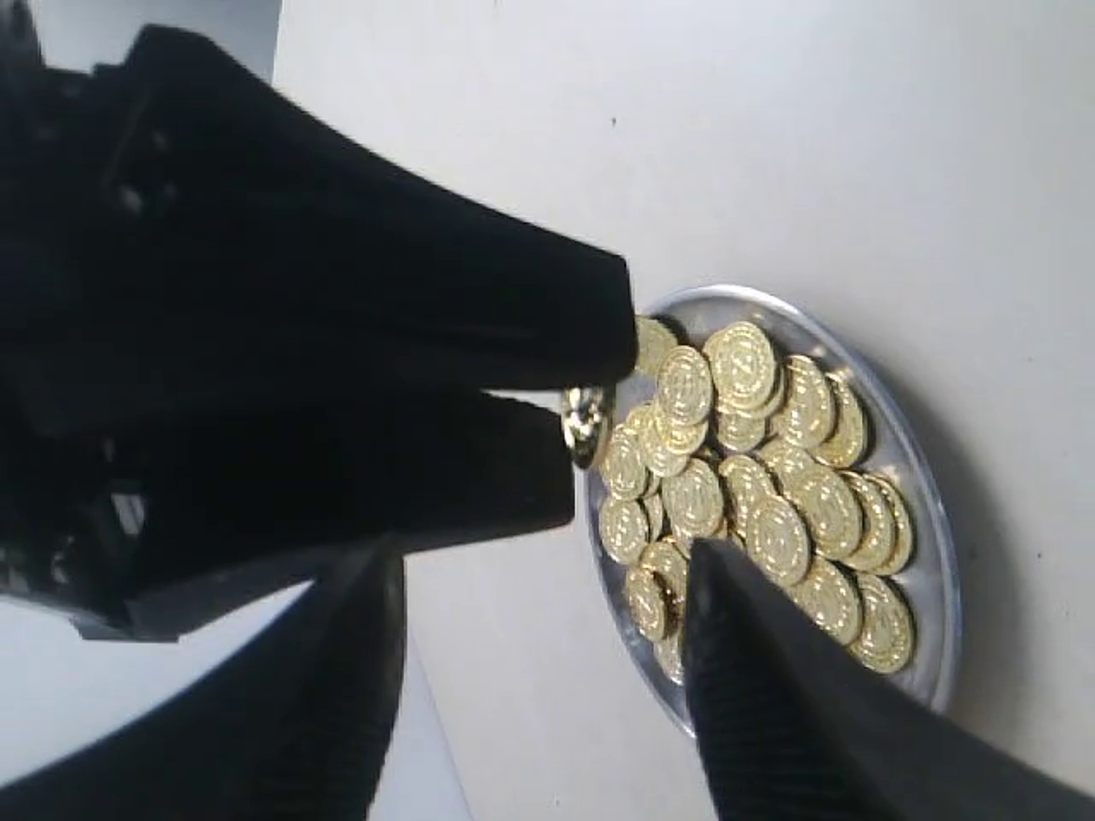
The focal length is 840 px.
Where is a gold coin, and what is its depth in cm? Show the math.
Location: (883, 645)
Opposite edges: (863, 622), (914, 627)
Apparent size = √((914 − 863)² + (627 − 622)²) = 51 px
Actual size ≈ 1.9 cm
Depth = focal length × actual size ÷ apparent size = 840 × 1.9 ÷ 51 = 31.3 cm
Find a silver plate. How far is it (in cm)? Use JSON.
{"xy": [709, 308], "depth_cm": 35.0}
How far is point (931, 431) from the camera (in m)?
0.276
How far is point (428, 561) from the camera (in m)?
0.678
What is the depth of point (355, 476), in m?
0.154
